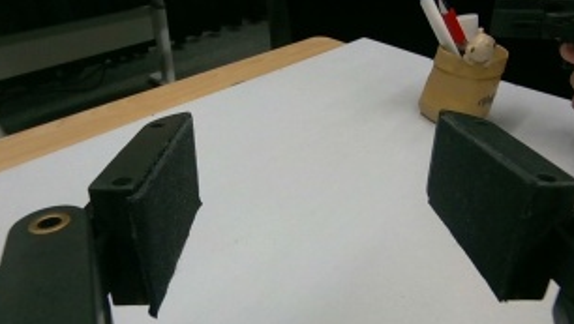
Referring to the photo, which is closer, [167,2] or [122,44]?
[122,44]

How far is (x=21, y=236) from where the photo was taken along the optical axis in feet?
0.22

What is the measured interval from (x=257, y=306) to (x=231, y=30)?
2.69 m

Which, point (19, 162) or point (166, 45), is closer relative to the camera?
point (19, 162)

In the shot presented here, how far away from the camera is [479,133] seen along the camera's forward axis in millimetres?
96

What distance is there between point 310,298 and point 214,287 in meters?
0.06

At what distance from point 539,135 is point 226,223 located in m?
0.35

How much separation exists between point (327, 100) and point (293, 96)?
1.67 inches

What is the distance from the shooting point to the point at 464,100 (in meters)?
0.43

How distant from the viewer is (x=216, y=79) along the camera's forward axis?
58.4 centimetres

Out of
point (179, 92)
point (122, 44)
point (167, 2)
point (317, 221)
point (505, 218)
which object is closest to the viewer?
point (505, 218)

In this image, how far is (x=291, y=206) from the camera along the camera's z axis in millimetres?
339

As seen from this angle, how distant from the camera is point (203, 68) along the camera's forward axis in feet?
7.29

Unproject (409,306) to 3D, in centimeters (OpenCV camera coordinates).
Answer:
(7.9, 9.3, 26.3)

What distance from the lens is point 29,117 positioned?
1788 mm

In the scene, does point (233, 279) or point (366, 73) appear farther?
point (366, 73)

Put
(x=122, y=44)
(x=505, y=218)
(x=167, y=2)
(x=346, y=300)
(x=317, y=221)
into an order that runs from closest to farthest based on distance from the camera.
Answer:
(x=505, y=218) < (x=346, y=300) < (x=317, y=221) < (x=122, y=44) < (x=167, y=2)

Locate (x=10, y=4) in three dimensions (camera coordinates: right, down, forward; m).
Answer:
(-1.193, -0.680, 1.738)

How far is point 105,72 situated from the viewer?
2180mm

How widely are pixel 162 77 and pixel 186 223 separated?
2023 millimetres

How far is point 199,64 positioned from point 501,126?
2.00 m

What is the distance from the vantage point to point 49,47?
1.64m

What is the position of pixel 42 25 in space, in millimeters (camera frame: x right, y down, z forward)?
(-1135, -636, 1872)
